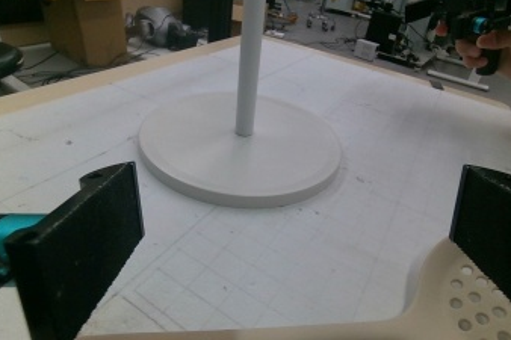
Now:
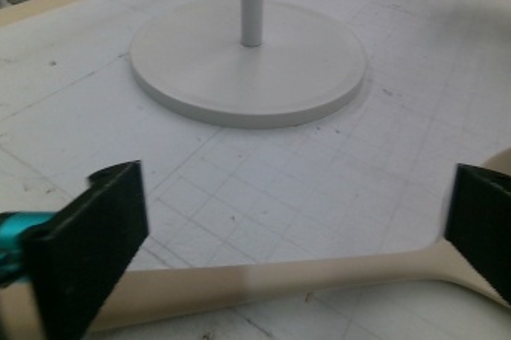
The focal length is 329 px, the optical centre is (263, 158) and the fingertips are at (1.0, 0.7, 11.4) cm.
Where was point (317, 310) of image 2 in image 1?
out of view
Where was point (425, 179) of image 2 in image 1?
[392, 257]
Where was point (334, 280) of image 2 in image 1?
out of view
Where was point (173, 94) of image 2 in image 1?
[174, 174]
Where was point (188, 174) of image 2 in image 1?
[186, 247]
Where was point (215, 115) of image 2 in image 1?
[211, 195]
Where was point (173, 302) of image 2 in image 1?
out of view
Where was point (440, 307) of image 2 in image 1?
out of view
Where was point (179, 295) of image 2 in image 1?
out of view
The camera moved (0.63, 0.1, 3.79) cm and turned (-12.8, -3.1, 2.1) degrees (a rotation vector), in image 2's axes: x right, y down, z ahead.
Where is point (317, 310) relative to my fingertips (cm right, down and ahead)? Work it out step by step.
Same point in image 1: out of view, so can't triangulate
Estimated depth ≈ 15.5 cm
Right of the camera = (x - centre x) · depth / focal length = (317 - 263) · 15.5 / 329 = 2.5 cm
Down from the camera = (y - centre y) · depth / focal length = (310 - 158) · 15.5 / 329 = 7.2 cm
Offset = (right, down, depth) - fingertips = (2.5, 7.2, 15.5) - (1.0, 0.7, 11.4) = (1.5, 6.5, 4.1) cm
Between the fingers? no
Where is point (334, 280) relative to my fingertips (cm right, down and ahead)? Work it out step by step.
Same point in image 1: out of view, so can't triangulate
Estimated depth ≈ 15.9 cm
Right of the camera = (x - centre x) · depth / focal length = (334 - 263) · 15.9 / 329 = 3.4 cm
Down from the camera = (y - centre y) · depth / focal length = (280 - 158) · 15.9 / 329 = 5.9 cm
Offset = (right, down, depth) - fingertips = (3.4, 5.9, 15.9) - (1.0, 0.7, 11.4) = (2.4, 5.2, 4.5) cm
Between the fingers? no
